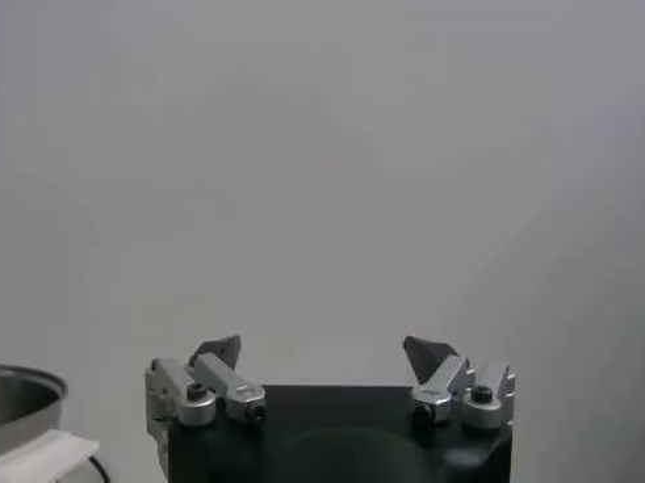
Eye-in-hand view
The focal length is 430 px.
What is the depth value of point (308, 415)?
About 14.8 centimeters.

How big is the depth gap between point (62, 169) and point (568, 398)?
About 9.4 centimeters.

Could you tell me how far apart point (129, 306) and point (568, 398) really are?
About 62.7 centimeters.

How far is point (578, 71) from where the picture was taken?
About 61.5 centimeters.

